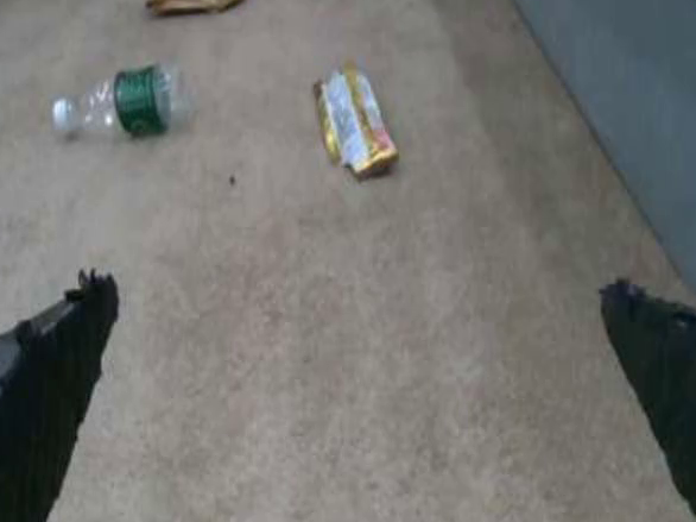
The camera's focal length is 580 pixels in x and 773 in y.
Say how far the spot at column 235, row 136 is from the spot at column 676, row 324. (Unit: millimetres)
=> 690 millimetres
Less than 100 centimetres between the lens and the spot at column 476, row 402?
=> Yes
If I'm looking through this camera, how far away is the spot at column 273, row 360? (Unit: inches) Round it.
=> 20 inches
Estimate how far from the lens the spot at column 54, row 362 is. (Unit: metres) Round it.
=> 0.09 metres
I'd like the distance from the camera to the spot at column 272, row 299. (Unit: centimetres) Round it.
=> 55 centimetres
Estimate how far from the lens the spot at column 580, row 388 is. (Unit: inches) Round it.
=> 18 inches
